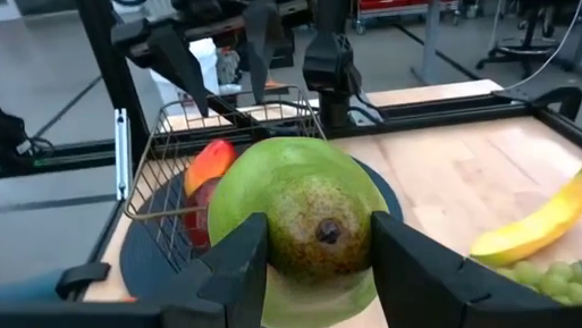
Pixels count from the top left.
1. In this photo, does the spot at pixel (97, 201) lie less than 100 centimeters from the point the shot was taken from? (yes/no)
no
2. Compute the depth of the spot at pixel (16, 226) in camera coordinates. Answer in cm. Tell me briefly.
Roughly 176.2 centimeters from the viewpoint.
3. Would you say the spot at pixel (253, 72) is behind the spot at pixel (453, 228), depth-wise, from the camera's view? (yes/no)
no
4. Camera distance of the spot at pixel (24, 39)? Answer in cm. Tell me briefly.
It's 449.9 centimeters away.
